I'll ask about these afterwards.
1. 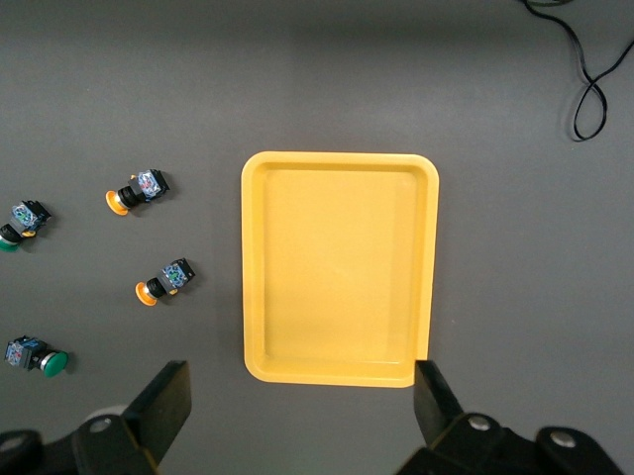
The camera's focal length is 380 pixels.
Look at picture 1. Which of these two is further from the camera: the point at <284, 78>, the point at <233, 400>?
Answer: The point at <233, 400>.
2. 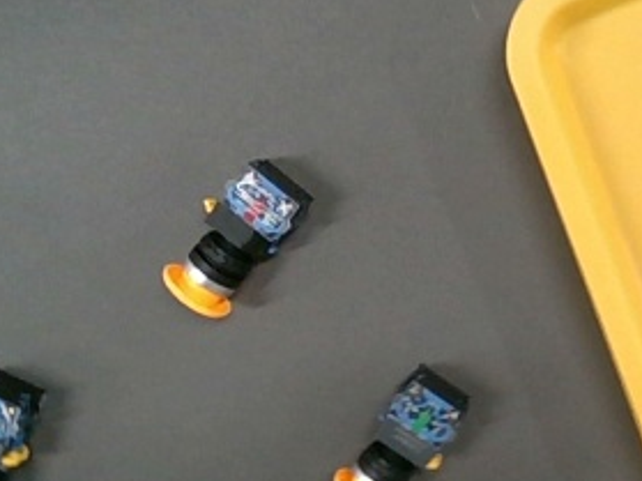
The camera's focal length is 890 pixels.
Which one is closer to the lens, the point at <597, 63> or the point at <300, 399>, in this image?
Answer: The point at <597, 63>.
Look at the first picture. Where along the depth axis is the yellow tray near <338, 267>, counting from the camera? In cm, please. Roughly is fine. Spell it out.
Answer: Fifty-six centimetres.
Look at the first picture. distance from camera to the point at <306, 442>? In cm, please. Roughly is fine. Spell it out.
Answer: Sixty-one centimetres.
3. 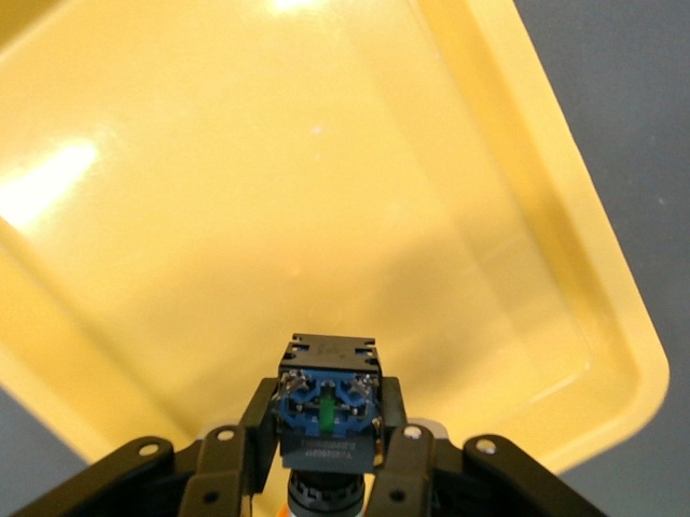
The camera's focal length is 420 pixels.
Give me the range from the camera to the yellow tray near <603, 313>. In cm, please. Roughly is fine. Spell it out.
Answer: Twenty-one centimetres.
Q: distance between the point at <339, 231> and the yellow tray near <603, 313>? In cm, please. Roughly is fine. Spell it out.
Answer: Fourteen centimetres.
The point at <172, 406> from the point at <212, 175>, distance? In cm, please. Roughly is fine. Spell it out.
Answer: Thirteen centimetres.
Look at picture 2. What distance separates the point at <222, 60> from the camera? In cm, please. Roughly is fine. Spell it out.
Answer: Forty-six centimetres.
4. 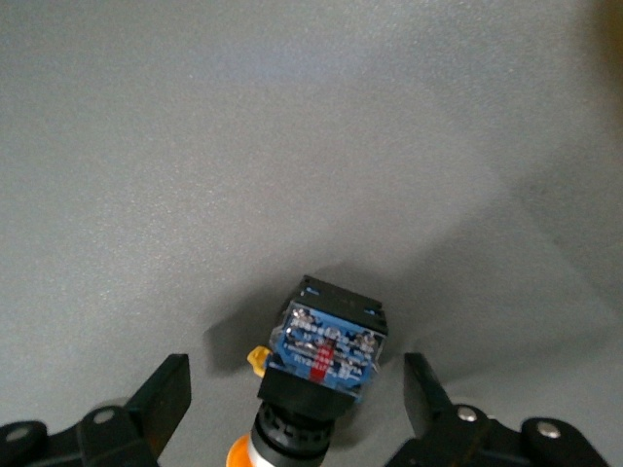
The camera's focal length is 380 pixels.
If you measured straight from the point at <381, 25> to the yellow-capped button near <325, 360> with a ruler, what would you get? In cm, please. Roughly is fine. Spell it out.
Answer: Eleven centimetres.
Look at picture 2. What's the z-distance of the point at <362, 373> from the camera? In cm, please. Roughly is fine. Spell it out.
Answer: Forty-eight centimetres.
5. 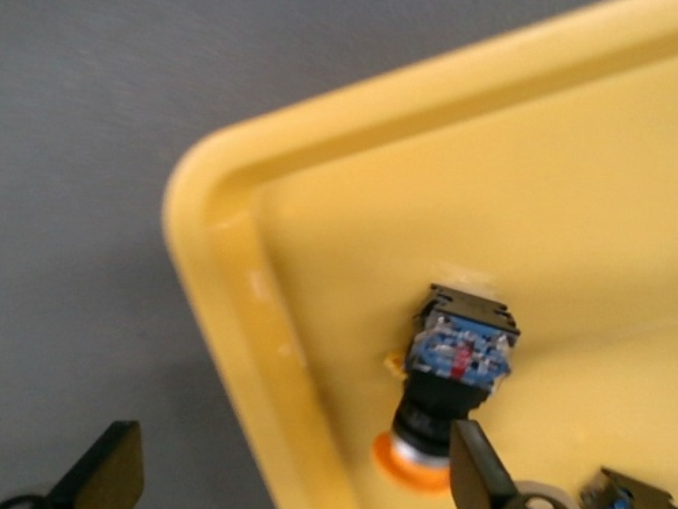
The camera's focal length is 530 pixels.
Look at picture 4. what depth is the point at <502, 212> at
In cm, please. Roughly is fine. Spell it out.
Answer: Thirteen centimetres.
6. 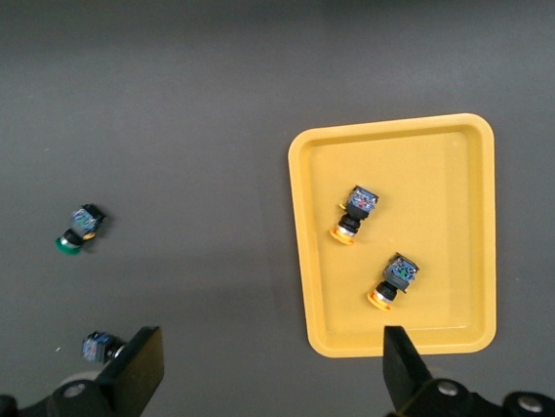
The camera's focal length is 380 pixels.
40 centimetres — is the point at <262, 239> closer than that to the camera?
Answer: No.
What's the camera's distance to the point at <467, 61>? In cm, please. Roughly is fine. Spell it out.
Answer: Forty-eight centimetres.
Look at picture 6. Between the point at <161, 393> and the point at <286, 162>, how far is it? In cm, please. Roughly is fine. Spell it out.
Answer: Forty-five centimetres.
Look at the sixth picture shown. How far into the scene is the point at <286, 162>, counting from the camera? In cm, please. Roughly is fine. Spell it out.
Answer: Fifty-four centimetres.
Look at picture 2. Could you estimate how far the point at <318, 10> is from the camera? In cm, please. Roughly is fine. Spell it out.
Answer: Forty-five centimetres.
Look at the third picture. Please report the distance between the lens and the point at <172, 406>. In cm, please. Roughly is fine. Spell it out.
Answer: Twenty-three centimetres.
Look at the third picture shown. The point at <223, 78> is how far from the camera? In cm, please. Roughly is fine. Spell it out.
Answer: Eighteen centimetres.
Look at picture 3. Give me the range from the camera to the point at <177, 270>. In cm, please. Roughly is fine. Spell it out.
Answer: Twenty centimetres.
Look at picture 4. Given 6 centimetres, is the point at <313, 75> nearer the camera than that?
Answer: No.
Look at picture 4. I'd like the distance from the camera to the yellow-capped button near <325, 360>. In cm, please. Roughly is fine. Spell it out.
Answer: Twelve centimetres.
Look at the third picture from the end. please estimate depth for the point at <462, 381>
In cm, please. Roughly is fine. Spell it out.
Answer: Fifteen centimetres.
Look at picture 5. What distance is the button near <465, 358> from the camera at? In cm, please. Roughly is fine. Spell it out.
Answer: Twenty centimetres.
